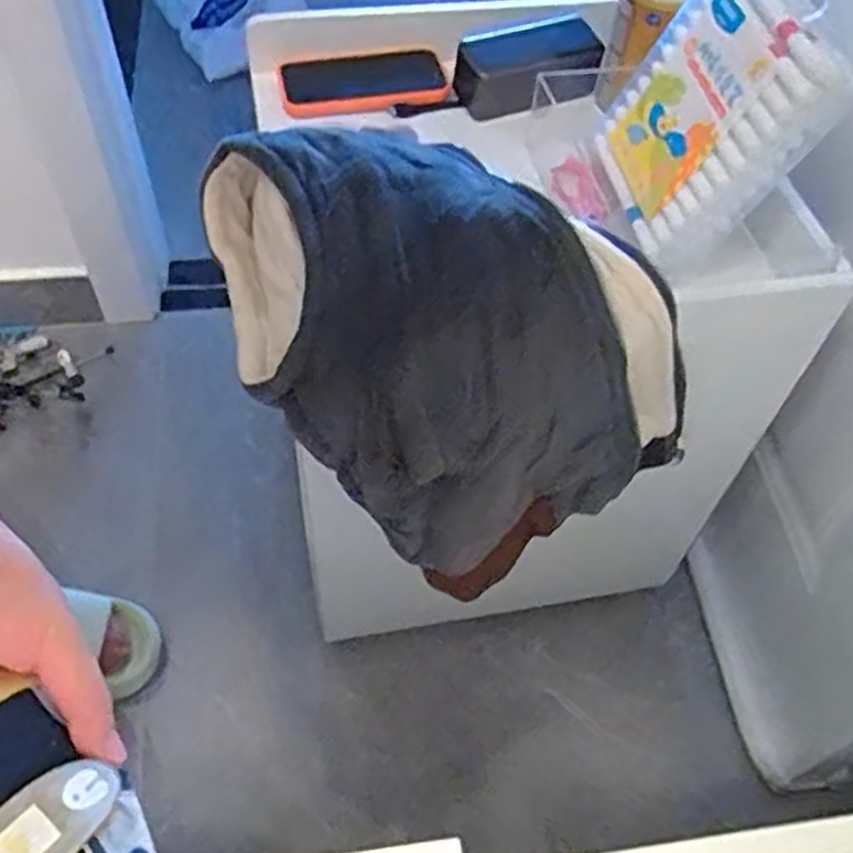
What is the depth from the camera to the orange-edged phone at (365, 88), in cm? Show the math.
Edges: (281, 92), (446, 76)
True size across the view ≈ 15.3 cm
Apparent size = sqrt((446 - 281)^2 + (92 - 76)^2) = 166 px
Focal length ≈ 840 px
Distance from the camera = focal length * true size / apparent size = 840 * 15.3 / 166 = 77.4 cm
